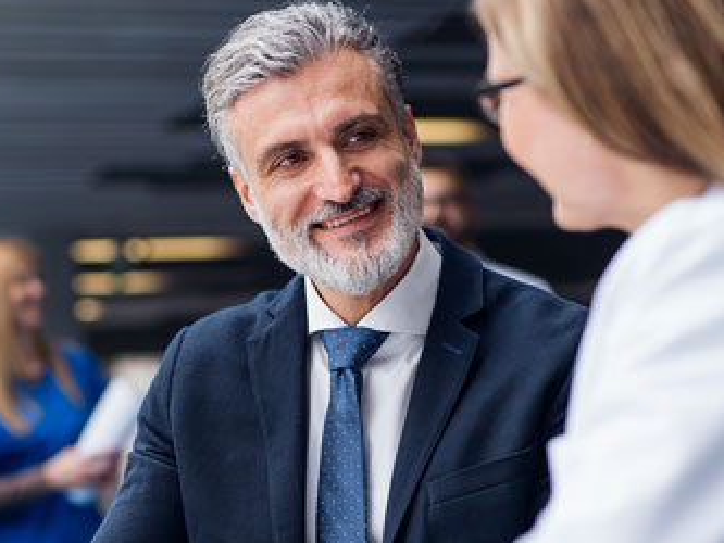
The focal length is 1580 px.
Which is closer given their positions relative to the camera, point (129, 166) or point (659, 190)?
point (659, 190)

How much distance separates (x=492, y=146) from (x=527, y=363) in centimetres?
943

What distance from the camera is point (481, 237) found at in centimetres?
1505

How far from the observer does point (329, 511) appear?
2036mm

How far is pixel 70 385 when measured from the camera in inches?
174

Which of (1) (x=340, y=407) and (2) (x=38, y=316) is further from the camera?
(2) (x=38, y=316)

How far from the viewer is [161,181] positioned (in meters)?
11.5

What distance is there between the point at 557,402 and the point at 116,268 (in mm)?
13102

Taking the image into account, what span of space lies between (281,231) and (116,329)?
1670cm

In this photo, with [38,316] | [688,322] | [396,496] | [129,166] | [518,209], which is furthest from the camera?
[518,209]

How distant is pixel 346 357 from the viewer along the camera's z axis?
2.09 m

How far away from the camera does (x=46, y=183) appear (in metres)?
11.1

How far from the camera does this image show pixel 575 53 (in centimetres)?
127

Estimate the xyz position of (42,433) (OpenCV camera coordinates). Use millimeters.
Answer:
(-863, 438, 4275)

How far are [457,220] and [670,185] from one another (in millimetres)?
2880

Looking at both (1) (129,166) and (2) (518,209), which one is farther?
(2) (518,209)

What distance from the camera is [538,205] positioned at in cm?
1390

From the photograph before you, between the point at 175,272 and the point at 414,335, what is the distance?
14039mm

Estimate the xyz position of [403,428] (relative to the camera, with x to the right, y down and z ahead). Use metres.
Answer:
(0.05, 0.20, 2.02)

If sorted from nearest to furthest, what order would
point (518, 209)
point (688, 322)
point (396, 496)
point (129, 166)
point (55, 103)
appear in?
point (688, 322)
point (396, 496)
point (55, 103)
point (129, 166)
point (518, 209)

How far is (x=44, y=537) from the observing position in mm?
4130

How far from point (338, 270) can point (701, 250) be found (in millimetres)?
986

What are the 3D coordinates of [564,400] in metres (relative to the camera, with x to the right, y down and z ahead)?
(0.26, 0.17, 2.02)
